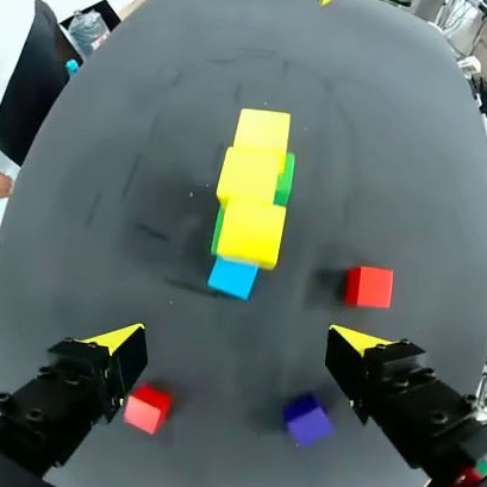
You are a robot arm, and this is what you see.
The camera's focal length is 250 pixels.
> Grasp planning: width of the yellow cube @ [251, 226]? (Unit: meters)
0.030 m
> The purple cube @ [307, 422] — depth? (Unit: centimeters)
15.0 cm
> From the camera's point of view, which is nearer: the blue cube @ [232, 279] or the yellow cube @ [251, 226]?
the yellow cube
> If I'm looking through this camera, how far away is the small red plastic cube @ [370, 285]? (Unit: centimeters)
17.0 cm
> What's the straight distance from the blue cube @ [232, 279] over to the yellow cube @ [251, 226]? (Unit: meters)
0.064 m
